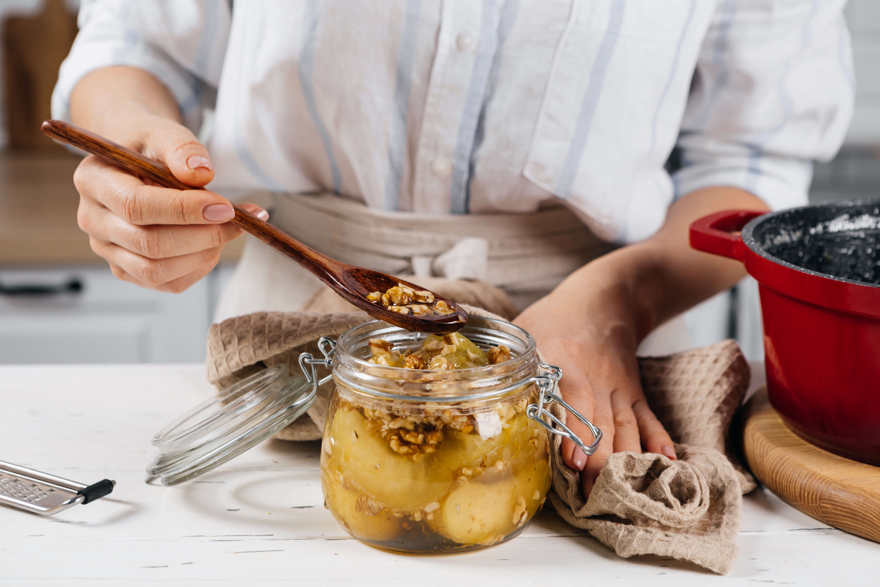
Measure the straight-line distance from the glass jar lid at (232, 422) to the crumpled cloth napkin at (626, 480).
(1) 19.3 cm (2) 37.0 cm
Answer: 1
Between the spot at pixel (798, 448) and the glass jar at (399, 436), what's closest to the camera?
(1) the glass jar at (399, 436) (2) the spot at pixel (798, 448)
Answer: 1
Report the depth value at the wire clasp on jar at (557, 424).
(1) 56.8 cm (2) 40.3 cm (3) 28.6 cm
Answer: 1
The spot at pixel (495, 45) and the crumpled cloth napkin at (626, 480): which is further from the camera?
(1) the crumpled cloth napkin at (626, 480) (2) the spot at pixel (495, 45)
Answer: 2
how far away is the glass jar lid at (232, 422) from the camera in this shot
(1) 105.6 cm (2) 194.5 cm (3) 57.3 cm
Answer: 3
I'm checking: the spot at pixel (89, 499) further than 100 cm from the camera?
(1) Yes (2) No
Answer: 2
